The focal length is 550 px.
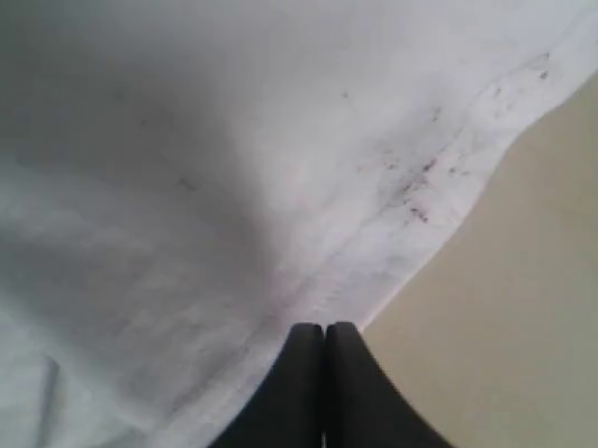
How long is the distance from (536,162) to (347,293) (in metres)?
0.06

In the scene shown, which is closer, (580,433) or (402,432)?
(402,432)

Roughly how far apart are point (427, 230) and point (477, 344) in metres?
0.03

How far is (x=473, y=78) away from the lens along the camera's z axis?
0.16 metres

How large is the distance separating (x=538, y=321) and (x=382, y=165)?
0.06 meters

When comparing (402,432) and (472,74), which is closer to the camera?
(402,432)

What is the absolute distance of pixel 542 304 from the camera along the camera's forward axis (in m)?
0.15

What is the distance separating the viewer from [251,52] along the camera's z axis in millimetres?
158

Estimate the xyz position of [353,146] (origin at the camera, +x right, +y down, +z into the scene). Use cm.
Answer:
(1.6, -2.2, 15.8)

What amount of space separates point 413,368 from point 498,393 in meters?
0.02

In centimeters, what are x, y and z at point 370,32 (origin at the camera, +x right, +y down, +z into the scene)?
(2.1, -5.6, 16.0)

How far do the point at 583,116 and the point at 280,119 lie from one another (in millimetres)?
85

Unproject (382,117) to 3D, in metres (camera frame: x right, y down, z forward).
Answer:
(0.024, -0.031, 0.158)

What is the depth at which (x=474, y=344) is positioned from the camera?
0.15 meters

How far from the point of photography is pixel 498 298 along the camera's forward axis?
150mm

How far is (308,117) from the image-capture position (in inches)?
6.24

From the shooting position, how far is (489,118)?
0.505ft

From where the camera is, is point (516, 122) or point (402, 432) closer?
point (402, 432)

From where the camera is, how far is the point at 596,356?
14.7cm

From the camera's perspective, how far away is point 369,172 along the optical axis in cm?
15.7
